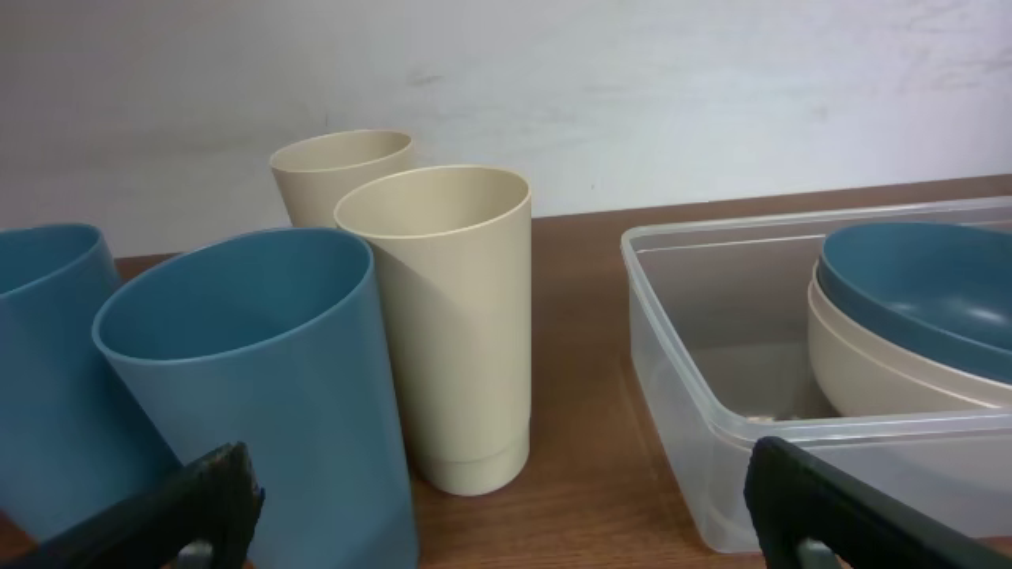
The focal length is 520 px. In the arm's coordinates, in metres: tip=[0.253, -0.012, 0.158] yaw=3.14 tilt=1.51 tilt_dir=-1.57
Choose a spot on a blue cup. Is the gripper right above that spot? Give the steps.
Blue cup: at (279, 305)
Where the gripper would land: below the picture
Offset right in the picture ≈ -0.111 m
Offset up in the picture ≈ 0.140 m
Picture right, in the arm's axes = (cos(yaw), sin(yaw)) = (cos(3.14), sin(3.14)) = (-1.000, 0.002)
Picture up, in the arm's axes = (-sin(yaw), cos(yaw)) = (-0.002, -1.000)
Move = offset right × picture right + offset up × picture up = -0.111 × (-1.000, 0.002) + 0.140 × (-0.002, -1.000) = (0.111, -0.140) m
New position = tip + move = (0.253, -0.012) + (0.111, -0.140) = (0.364, -0.152) m
Length of the move = √(0.111² + (-0.140)²) = 0.179 m
Lined up (within 0.02 m)? 0.179 ≥ 0.02, so no
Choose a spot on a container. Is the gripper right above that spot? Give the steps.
Container: at (718, 271)
Where the gripper would land: below the picture
Offset right in the picture ≈ 0.142 m
Offset up in the picture ≈ 0.251 m
Picture right, in the arm's axes = (cos(yaw), sin(yaw)) = (cos(3.14), sin(3.14)) = (-1.000, 0.002)
Picture up, in the arm's axes = (-sin(yaw), cos(yaw)) = (-0.002, -1.000)
Move = offset right × picture right + offset up × picture up = 0.142 × (-1.000, 0.002) + 0.251 × (-0.002, -1.000) = (-0.143, -0.251) m
New position = tip + move = (0.253, -0.012) + (-0.143, -0.251) = (0.110, -0.263) m
Length of the move = √((-0.143)² + (-0.251)²) = 0.289 m
Lined up (within 0.02 m)? 0.289 ≥ 0.02, so no
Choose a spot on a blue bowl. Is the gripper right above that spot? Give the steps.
Blue bowl: at (914, 277)
Where the gripper would land: below the picture
Offset right in the picture ≈ 0.272 m
Offset up in the picture ≈ 0.238 m
Picture right, in the arm's axes = (cos(yaw), sin(yaw)) = (cos(3.14), sin(3.14)) = (-1.000, 0.002)
Picture up, in the arm's axes = (-sin(yaw), cos(yaw)) = (-0.002, -1.000)
Move = offset right × picture right + offset up × picture up = 0.272 × (-1.000, 0.002) + 0.238 × (-0.002, -1.000) = (-0.272, -0.237) m
New position = tip + move = (0.253, -0.012) + (-0.272, -0.237) = (-0.019, -0.249) m
Length of the move = √((-0.272)² + (-0.237)²) = 0.361 m
Lined up (within 0.02 m)? 0.361 ≥ 0.02, so no
